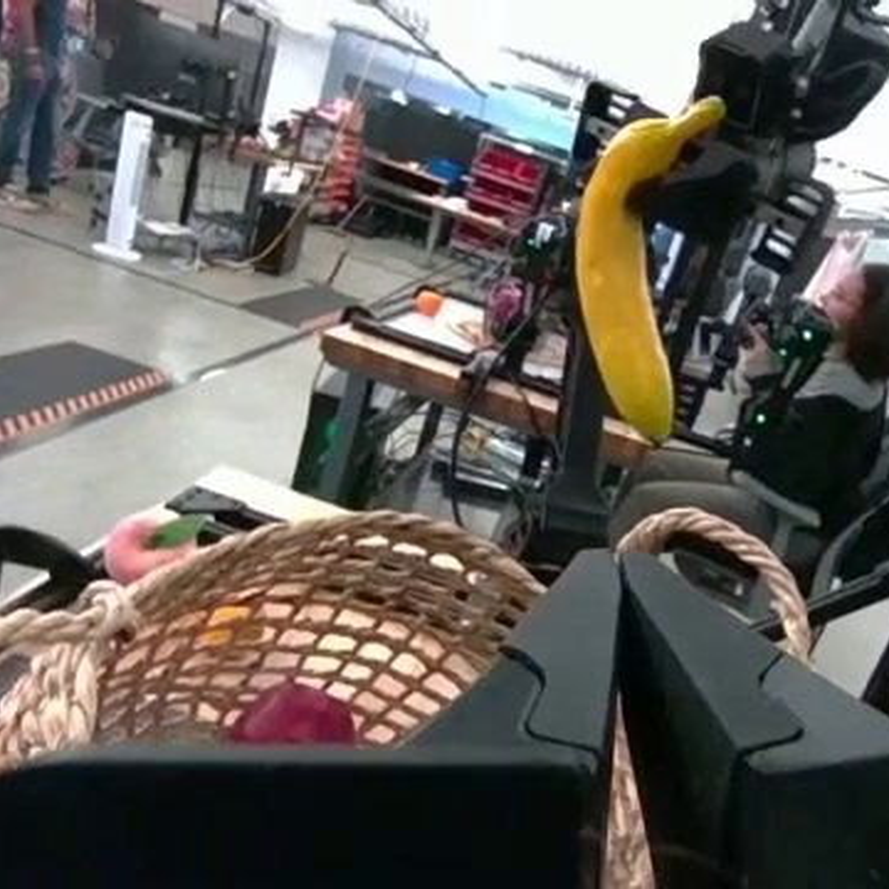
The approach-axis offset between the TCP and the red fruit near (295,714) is 31.0 cm.
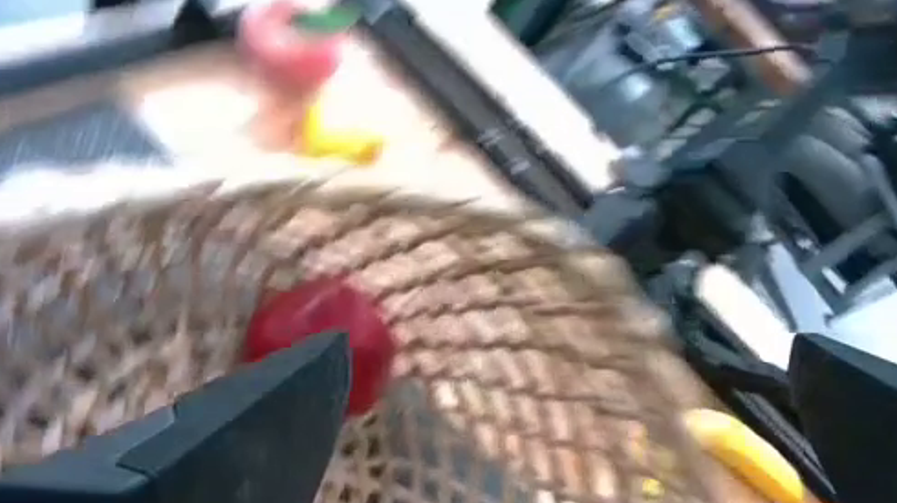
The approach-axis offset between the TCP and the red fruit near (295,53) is 37.5 cm.
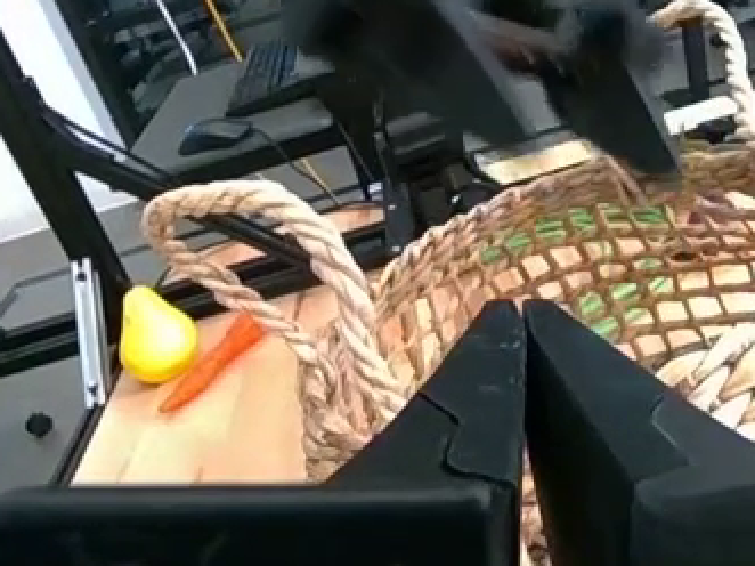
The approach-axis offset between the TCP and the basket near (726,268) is 32.2 cm.
